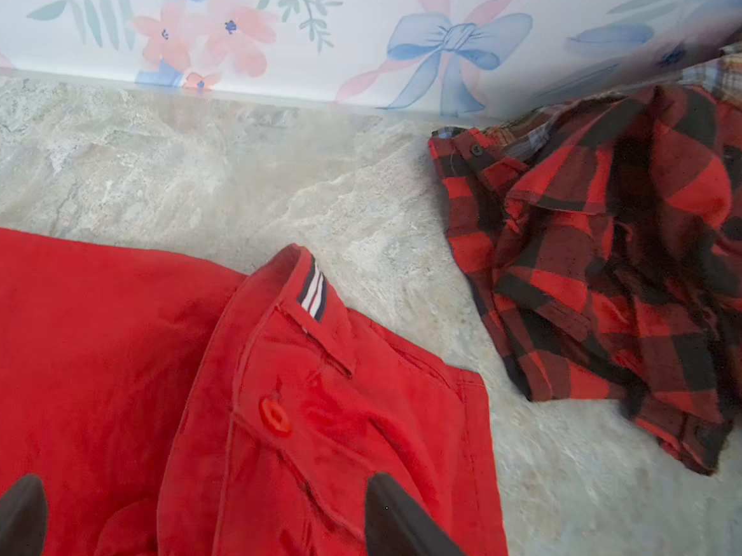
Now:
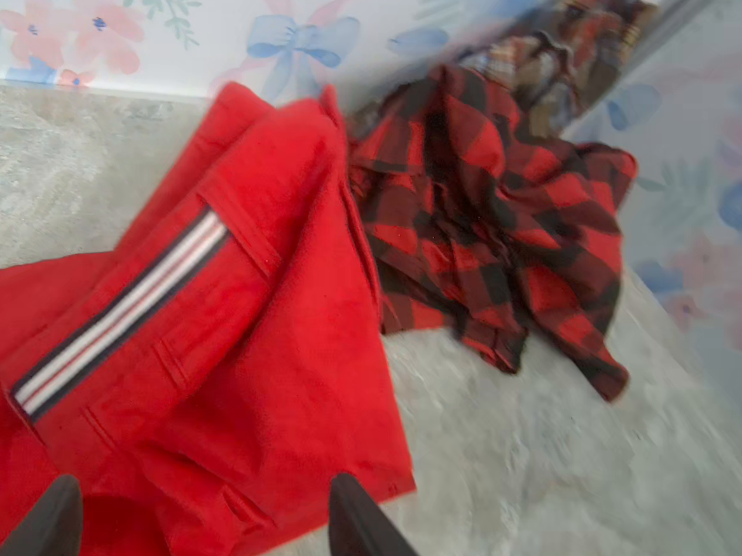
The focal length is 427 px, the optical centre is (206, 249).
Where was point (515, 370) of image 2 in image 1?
[708, 469]
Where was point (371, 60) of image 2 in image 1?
[539, 62]
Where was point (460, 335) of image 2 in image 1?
[631, 414]
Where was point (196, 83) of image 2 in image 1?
[325, 87]
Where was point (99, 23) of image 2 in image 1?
[231, 26]
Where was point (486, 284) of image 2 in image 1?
[678, 357]
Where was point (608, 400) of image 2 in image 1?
out of view
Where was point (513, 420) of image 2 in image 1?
[698, 532]
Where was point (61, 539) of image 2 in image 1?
on the gripper
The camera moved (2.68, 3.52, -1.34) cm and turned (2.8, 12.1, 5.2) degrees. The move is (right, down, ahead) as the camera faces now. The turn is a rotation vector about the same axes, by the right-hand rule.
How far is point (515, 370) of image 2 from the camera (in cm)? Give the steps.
Same point in image 1: (708, 469)
Lens distortion: small, but non-square pixels can throw off triangulation
Depth by eye: about 41.2 cm
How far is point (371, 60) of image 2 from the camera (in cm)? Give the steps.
Same point in image 1: (539, 62)
Lens distortion: small, but non-square pixels can throw off triangulation
Depth by eye: about 55.9 cm
